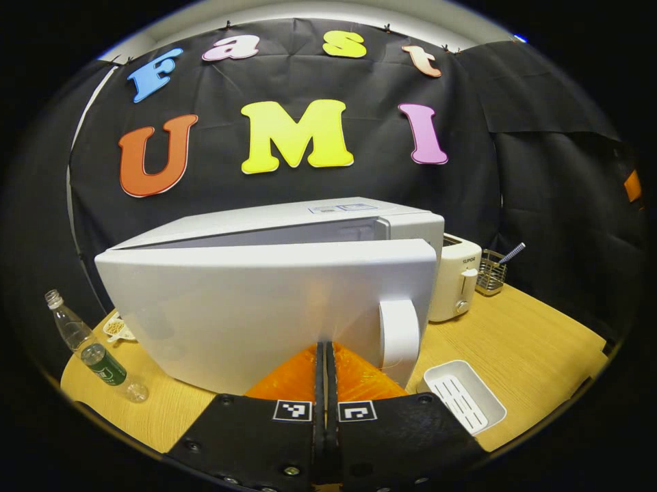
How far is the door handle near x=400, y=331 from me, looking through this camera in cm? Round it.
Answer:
12 cm
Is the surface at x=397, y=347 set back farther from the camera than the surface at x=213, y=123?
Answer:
no
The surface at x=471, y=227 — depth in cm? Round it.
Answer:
76 cm
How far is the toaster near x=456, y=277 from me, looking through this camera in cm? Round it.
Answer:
31 cm
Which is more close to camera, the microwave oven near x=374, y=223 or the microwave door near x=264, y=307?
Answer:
the microwave door
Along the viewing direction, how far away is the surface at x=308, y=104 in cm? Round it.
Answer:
57 cm
